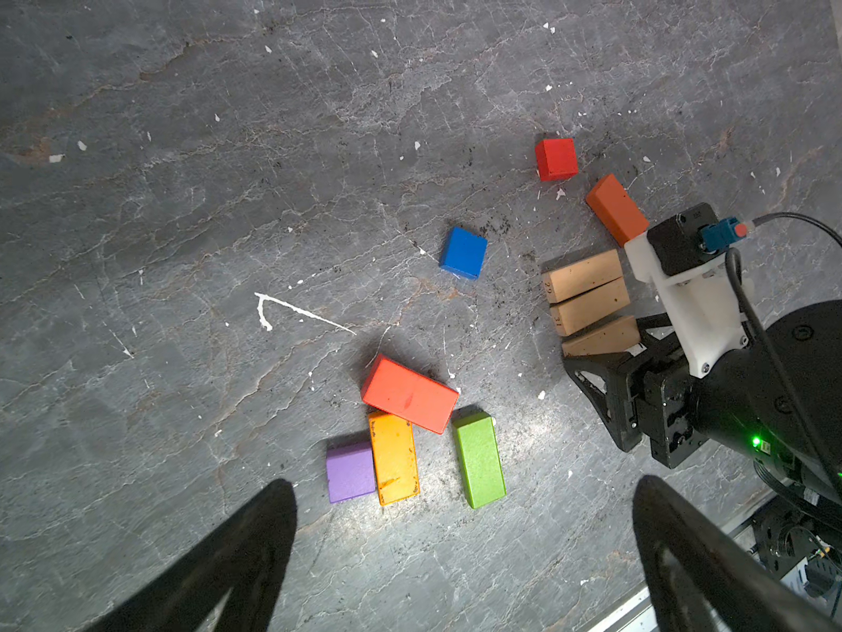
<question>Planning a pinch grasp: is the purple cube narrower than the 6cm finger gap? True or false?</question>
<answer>true</answer>
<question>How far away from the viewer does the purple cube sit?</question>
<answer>24.0cm</answer>
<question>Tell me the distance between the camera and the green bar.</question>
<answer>27.0cm</answer>
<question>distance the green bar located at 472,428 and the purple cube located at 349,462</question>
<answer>9.0cm</answer>
